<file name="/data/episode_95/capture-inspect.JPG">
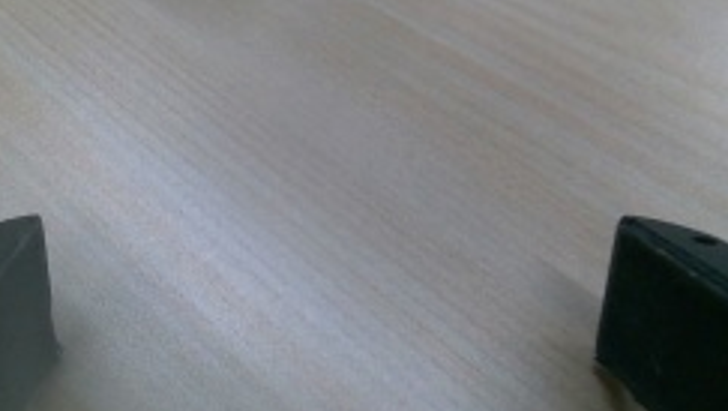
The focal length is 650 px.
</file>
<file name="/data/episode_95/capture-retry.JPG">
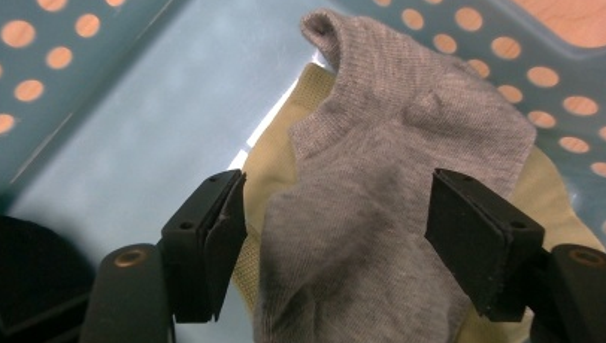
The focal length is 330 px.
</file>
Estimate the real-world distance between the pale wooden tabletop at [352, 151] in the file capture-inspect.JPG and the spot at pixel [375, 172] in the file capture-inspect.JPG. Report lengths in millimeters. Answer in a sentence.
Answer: The Euclidean distance from the pale wooden tabletop at [352, 151] in the file capture-inspect.JPG to the spot at pixel [375, 172] in the file capture-inspect.JPG measures 6 mm.
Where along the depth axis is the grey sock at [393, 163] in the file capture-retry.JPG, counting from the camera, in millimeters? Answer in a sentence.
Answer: Measured from the camera, the grey sock at [393, 163] in the file capture-retry.JPG is 111 mm away.
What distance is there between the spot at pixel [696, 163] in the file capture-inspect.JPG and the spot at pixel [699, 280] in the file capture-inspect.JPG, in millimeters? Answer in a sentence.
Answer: The distance from the spot at pixel [696, 163] in the file capture-inspect.JPG to the spot at pixel [699, 280] in the file capture-inspect.JPG is 55 mm.
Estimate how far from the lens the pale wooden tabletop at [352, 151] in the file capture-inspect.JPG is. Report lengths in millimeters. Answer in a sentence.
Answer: The camera depth at the pale wooden tabletop at [352, 151] in the file capture-inspect.JPG is 118 mm.
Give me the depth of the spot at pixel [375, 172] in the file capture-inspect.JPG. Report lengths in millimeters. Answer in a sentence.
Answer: The distance from the camera to the spot at pixel [375, 172] in the file capture-inspect.JPG is 117 mm.
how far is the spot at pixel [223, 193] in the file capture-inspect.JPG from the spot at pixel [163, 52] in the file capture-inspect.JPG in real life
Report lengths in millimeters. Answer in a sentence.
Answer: The vector from the spot at pixel [163, 52] in the file capture-inspect.JPG to the spot at pixel [223, 193] in the file capture-inspect.JPG has a length of 35 mm.
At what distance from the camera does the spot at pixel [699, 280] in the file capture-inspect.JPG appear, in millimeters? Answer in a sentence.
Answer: Along the camera's viewing axis, the spot at pixel [699, 280] in the file capture-inspect.JPG is 77 mm out.
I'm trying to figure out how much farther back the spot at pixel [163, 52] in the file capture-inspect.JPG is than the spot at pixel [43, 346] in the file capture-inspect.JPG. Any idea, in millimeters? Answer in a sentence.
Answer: The spot at pixel [163, 52] in the file capture-inspect.JPG is more remote from the camera than the spot at pixel [43, 346] in the file capture-inspect.JPG by 32 mm.
